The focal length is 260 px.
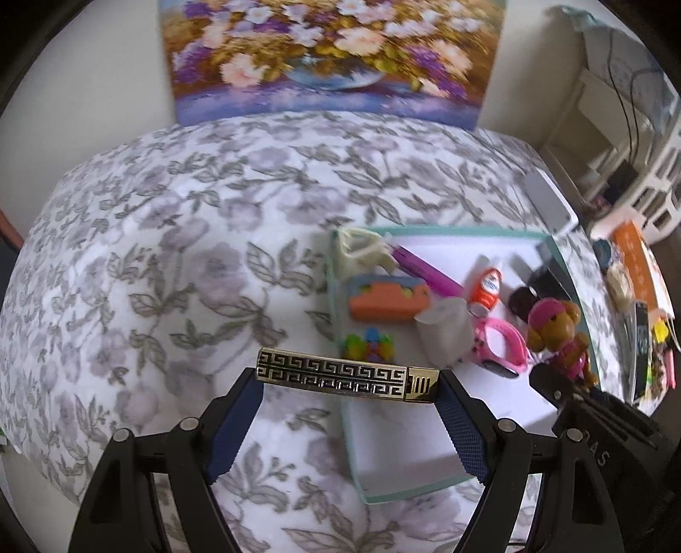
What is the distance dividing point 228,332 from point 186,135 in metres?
0.405

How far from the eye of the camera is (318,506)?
0.164 m

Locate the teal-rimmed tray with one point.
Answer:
(447,232)

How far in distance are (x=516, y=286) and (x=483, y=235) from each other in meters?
0.071

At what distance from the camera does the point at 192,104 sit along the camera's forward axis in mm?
329

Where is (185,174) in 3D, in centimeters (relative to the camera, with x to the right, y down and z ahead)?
(-23.5, -18.5, 30.3)

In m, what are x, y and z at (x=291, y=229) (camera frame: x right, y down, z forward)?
(-0.056, -0.075, 0.268)

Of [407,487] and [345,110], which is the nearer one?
[407,487]

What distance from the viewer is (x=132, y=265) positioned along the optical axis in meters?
0.240

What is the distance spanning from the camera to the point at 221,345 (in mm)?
214

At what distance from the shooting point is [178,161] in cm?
31.8

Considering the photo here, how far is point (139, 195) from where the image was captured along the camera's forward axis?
0.287m

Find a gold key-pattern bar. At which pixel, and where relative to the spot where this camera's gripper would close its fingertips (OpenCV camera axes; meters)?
[347, 380], offset (0.001, -0.002, -0.027)

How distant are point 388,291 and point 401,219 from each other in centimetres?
10.7

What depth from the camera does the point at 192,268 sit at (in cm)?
24.3

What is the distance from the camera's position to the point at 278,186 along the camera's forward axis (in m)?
0.285

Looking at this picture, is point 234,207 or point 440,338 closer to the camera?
point 440,338

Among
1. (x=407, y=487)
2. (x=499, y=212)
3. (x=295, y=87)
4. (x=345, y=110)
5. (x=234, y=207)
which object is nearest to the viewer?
(x=407, y=487)

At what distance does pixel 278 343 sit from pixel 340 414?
0.079 meters
